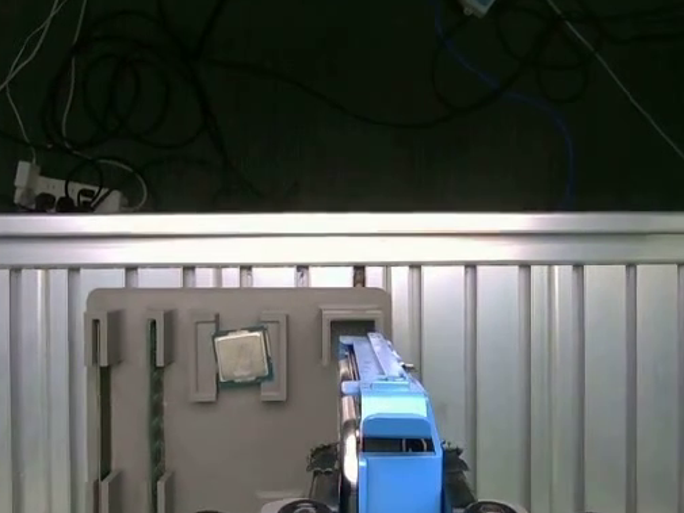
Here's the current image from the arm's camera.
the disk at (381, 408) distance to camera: 142 mm
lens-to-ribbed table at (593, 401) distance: 382 mm
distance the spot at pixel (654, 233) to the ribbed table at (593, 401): 130 mm
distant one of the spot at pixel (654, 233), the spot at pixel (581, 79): The spot at pixel (581, 79)
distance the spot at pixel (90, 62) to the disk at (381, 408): 1271 mm
